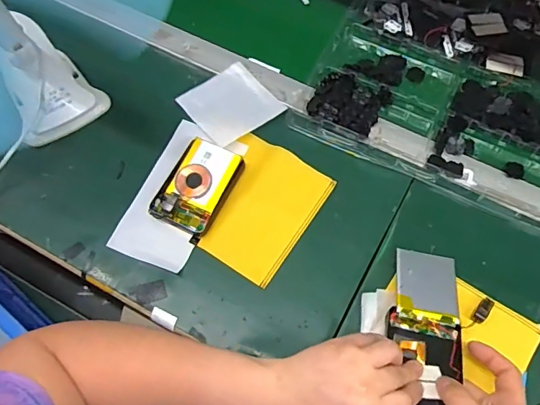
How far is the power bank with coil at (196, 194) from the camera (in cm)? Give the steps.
Opposite edges: (219, 146), (174, 226)
Physical size ≈ 10.4 cm
Size in pixels = √((219 - 174)² + (226 - 146)²) = 92 px
Focal length ≈ 450 px
Distance = focal length × physical size / size in pixels = 450 × 10.4 / 92 = 50.9 cm
